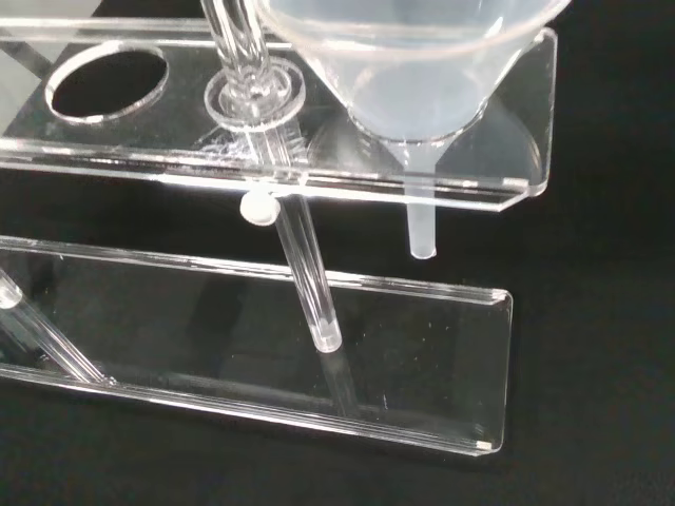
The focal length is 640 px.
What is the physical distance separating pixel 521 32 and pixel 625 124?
0.315 m

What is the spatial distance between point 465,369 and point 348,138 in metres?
0.184

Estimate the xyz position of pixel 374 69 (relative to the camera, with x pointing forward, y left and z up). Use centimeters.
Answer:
(16.5, -0.9, 4.7)

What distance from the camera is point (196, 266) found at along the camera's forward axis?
1.331 feet

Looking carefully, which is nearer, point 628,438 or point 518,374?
point 628,438

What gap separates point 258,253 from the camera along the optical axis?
1.337ft

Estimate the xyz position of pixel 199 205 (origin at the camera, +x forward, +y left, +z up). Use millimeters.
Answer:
(439, 96, 33)

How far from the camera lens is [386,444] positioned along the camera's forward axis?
1.060 feet

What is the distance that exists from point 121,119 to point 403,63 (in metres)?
0.107

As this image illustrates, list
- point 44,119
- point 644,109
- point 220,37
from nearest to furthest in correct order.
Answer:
1. point 220,37
2. point 44,119
3. point 644,109

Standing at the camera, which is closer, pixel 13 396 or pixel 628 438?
pixel 628 438

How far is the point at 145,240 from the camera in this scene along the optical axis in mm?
425

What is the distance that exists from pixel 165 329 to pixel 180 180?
19.4 cm

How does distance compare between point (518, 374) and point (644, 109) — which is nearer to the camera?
point (518, 374)

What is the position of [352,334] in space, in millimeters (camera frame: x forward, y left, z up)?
(362, -7, -46)

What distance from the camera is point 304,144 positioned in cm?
19.9

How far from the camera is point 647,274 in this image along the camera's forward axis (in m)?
0.366

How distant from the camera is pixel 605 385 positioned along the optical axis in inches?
12.97

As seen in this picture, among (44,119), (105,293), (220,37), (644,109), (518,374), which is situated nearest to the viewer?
(220,37)

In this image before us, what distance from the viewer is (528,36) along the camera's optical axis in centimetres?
16.7

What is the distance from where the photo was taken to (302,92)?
213 millimetres

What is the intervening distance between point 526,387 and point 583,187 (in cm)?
14.8

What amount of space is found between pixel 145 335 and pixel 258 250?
0.086 metres
